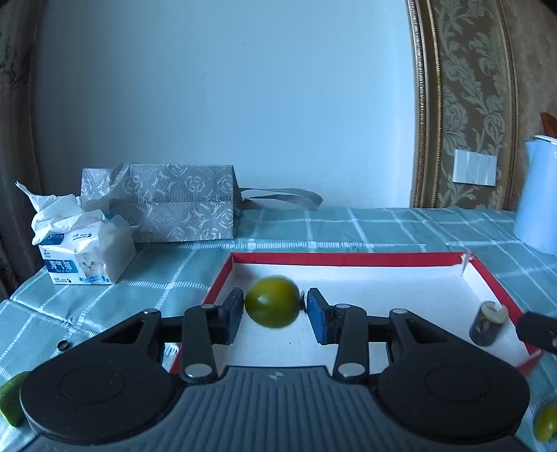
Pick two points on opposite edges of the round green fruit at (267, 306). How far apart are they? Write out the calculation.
True size: about 3.0 cm
Endpoints: (251, 318), (297, 286)
Size in the image = sqrt((297 - 251)^2 + (318 - 286)^2) = 56 px
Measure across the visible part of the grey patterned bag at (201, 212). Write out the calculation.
True size: about 11.5 cm
Endpoints: (201, 165), (201, 239)
Size in the image = 239 - 165 = 74 px
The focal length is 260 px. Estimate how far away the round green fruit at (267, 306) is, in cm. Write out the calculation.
Depth = focal length * true size / size in the image = 260 * 3.0 / 56 = 13.9 cm
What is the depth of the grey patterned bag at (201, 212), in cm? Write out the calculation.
Depth = focal length * true size / size in the image = 260 * 11.5 / 74 = 40.4 cm
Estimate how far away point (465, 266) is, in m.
0.278
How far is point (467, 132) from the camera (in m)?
0.515
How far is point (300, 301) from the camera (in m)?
0.140
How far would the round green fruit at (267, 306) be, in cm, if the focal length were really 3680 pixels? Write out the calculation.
Depth = focal length * true size / size in the image = 3680 * 3.0 / 56 = 197.1 cm
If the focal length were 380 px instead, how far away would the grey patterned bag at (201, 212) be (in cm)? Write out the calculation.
Depth = focal length * true size / size in the image = 380 * 11.5 / 74 = 59.1 cm
